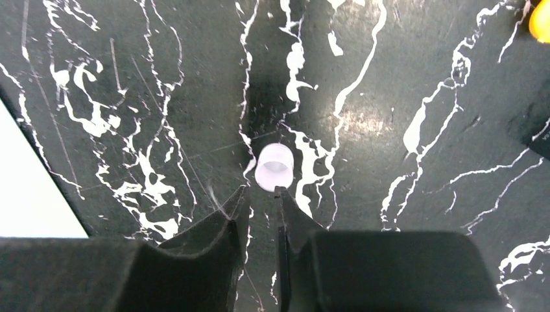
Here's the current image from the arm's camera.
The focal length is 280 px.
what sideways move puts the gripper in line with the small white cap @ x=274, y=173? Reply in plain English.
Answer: The arm's lateral step to align the jaws with the small white cap @ x=274, y=173 is 0.7 cm right.
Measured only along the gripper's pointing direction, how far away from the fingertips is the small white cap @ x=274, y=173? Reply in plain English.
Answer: Ignoring sideways offset, the small white cap @ x=274, y=173 is ahead of the fingertips along the approach axis by 1.3 cm.
